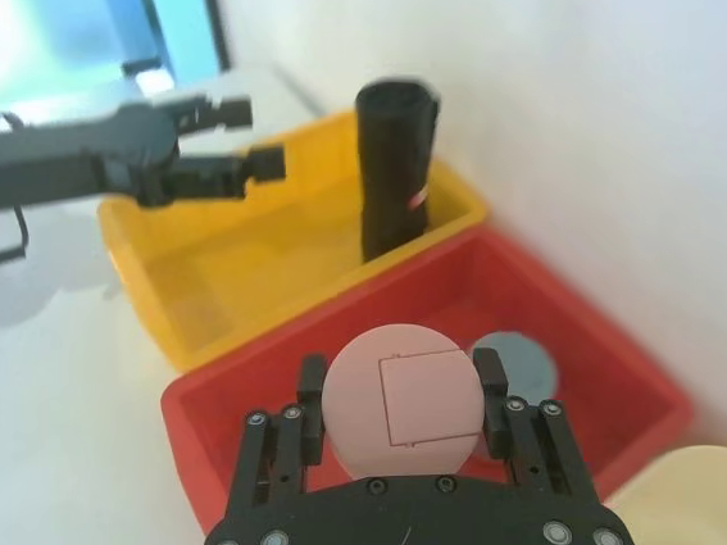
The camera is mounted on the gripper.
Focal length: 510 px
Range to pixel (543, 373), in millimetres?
260
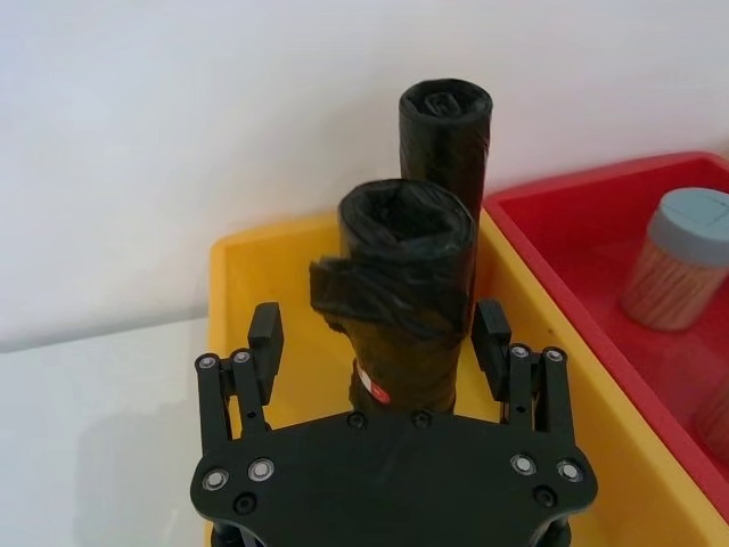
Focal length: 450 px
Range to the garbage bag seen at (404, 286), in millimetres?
138
